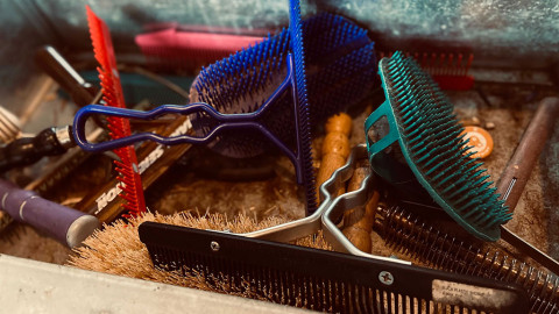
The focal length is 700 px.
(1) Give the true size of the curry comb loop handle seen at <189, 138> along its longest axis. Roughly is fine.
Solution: 147 millimetres or so.
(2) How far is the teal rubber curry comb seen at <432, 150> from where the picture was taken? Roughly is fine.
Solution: It's roughly 402 millimetres from the lens.
